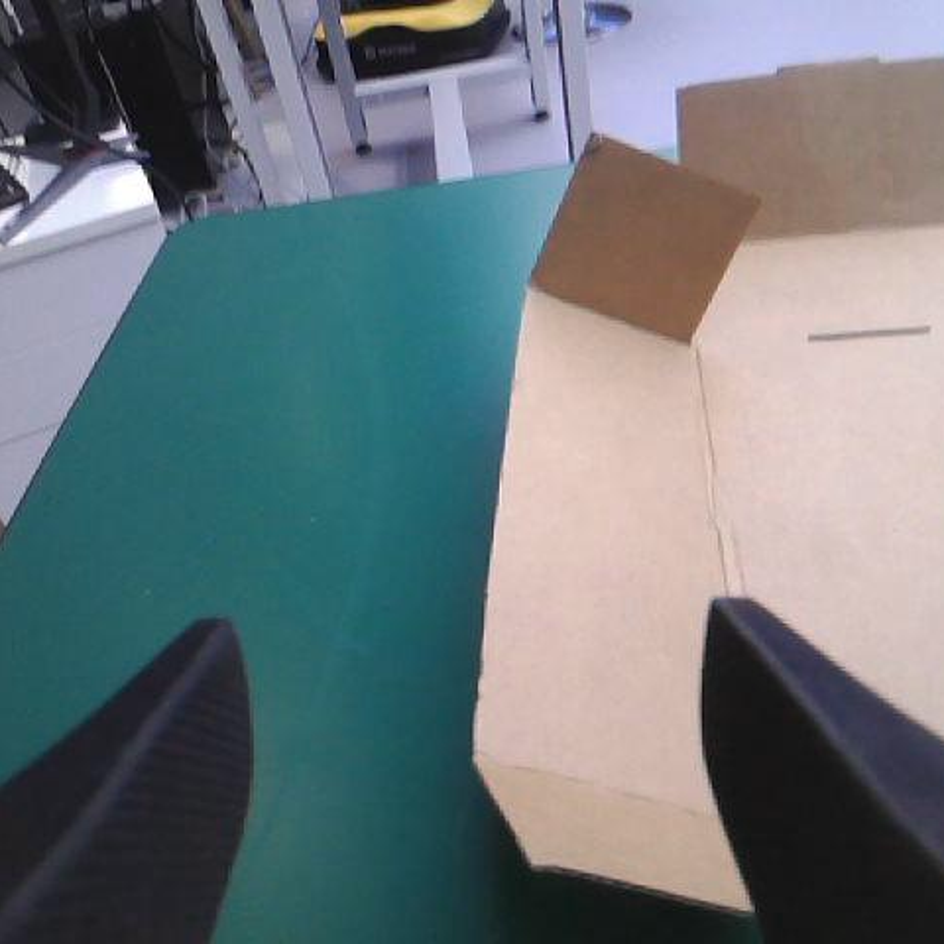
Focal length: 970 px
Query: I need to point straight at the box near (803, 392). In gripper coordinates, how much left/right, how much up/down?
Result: You'd move 17.0 centimetres right and 8.3 centimetres down.
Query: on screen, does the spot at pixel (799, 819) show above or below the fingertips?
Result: In the image, the spot at pixel (799, 819) is below the fingertips.
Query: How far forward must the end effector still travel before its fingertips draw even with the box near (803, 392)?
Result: About 35.1 centimetres along the axis.
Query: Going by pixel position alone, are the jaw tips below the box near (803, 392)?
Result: Yes.
